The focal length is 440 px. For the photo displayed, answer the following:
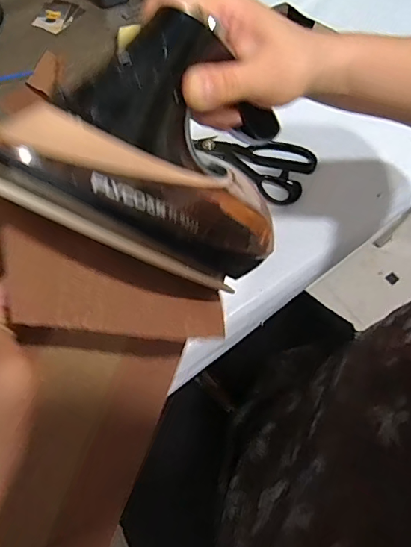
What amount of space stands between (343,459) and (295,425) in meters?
0.127

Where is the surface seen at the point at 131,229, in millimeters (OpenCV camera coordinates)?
(-34, -21, 200)

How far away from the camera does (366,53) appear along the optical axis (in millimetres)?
291

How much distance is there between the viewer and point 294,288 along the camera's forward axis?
20.17 inches

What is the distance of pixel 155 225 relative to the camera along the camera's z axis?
0.208m

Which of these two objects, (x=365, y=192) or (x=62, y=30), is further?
(x=62, y=30)

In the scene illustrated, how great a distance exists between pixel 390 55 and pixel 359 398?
9.05 inches

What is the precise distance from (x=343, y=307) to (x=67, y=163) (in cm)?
121.8

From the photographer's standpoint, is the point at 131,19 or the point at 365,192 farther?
the point at 131,19

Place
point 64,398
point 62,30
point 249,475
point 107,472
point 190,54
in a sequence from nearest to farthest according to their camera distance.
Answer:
point 190,54
point 64,398
point 107,472
point 249,475
point 62,30

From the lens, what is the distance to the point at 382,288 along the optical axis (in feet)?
4.364

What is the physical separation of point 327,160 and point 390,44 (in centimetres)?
25.9

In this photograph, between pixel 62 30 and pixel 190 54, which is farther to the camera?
pixel 62 30

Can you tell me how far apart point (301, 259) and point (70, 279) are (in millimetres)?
352

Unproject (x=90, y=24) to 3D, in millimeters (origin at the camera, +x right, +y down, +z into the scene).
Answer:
(-183, -398, 647)

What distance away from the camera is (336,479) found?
0.283 meters

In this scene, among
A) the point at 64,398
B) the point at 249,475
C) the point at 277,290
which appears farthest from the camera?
the point at 277,290

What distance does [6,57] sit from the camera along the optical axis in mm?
610

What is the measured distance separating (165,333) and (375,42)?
240mm

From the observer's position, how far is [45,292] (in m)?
0.200

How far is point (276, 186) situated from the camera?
21.25 inches

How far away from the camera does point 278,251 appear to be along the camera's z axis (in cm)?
51.3

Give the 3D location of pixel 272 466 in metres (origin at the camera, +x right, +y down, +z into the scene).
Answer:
(0.053, 0.158, 0.406)
